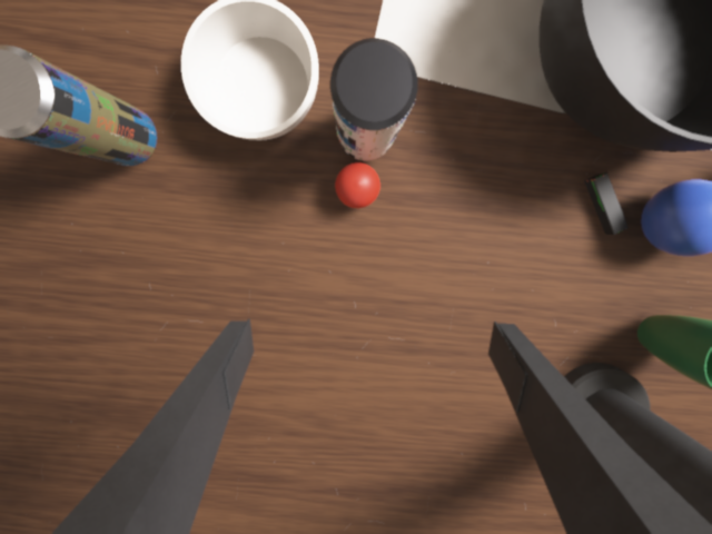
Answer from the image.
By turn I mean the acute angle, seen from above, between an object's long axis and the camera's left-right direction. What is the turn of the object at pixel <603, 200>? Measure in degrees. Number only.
64

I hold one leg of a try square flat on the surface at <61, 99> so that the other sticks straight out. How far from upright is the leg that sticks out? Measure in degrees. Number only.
90

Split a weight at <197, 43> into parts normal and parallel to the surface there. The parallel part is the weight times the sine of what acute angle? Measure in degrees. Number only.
83

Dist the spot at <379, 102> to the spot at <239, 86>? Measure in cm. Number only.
18

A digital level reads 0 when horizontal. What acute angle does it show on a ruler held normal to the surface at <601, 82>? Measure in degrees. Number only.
1

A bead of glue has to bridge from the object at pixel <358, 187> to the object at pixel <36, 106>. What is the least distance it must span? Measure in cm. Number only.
17

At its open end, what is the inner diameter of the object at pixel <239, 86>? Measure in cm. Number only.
10

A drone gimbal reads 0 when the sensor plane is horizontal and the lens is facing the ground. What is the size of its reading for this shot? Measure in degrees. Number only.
7

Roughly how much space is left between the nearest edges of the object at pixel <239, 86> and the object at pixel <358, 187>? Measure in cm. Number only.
5

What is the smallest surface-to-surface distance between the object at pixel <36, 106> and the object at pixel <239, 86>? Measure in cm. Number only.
5

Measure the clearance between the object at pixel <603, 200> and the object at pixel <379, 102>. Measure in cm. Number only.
19

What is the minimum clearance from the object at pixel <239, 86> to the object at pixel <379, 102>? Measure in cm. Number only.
2

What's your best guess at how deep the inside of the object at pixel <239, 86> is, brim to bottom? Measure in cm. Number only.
4

